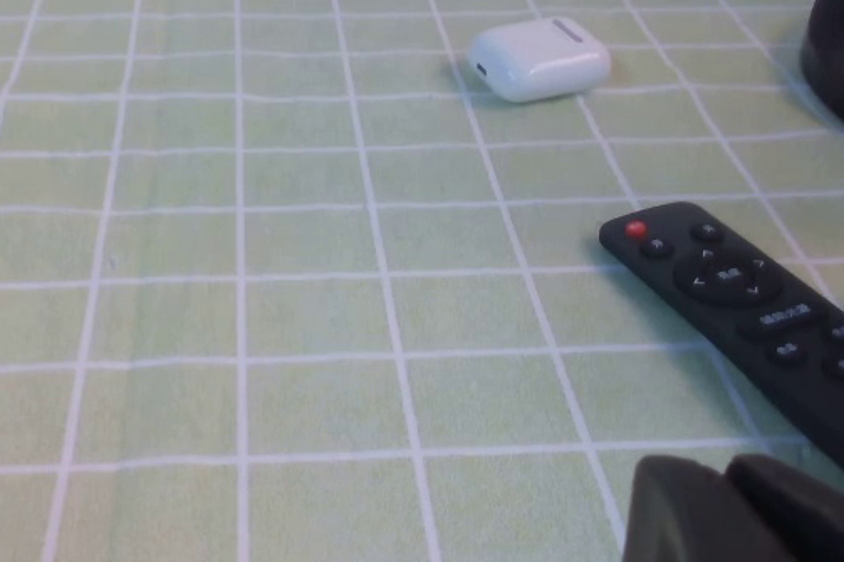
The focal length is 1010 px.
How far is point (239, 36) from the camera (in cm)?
47.1
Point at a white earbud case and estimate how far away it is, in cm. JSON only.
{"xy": [539, 56], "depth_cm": 41.8}
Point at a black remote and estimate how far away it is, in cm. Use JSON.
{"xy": [757, 322], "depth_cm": 29.8}
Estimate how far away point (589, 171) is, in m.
0.388
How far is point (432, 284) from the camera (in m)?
0.336
